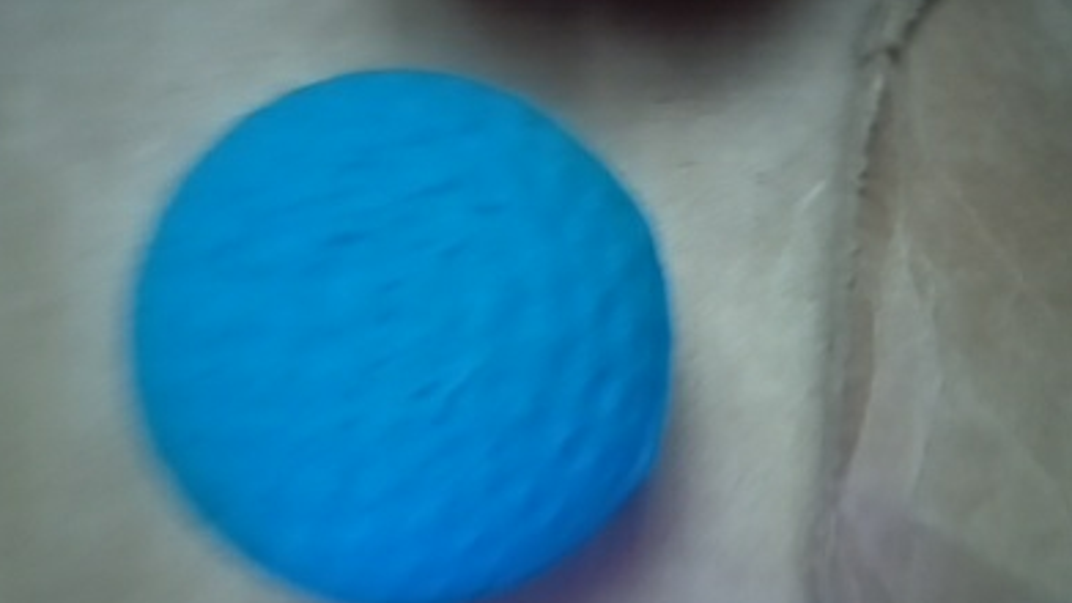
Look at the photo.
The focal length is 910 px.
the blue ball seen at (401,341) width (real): 3.8 cm.
